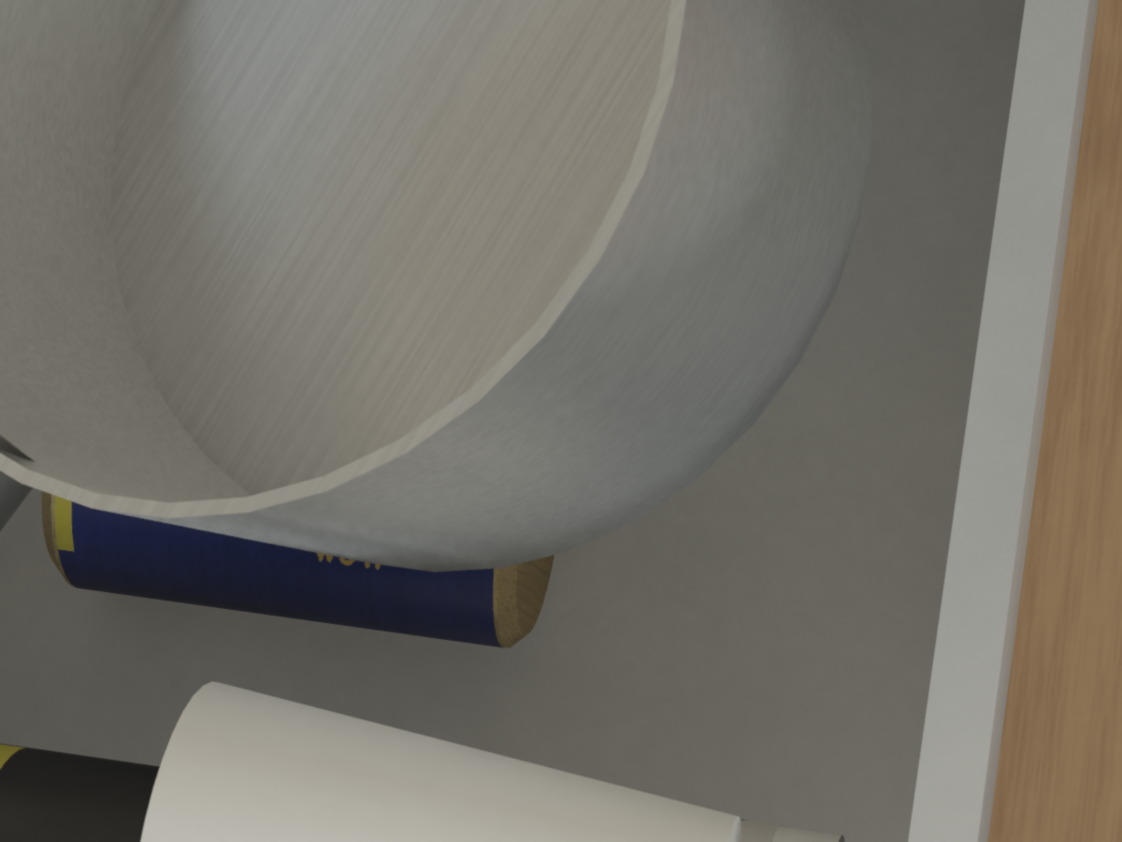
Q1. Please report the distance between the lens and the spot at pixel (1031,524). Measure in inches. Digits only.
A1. 32.0

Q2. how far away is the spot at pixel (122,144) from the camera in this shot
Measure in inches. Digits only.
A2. 29.6

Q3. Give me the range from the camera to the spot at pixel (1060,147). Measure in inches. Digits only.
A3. 26.1

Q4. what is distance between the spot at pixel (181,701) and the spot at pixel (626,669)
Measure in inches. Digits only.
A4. 4.6

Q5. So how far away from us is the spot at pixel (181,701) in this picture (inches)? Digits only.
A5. 32.2

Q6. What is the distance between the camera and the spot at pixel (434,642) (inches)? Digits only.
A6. 32.1

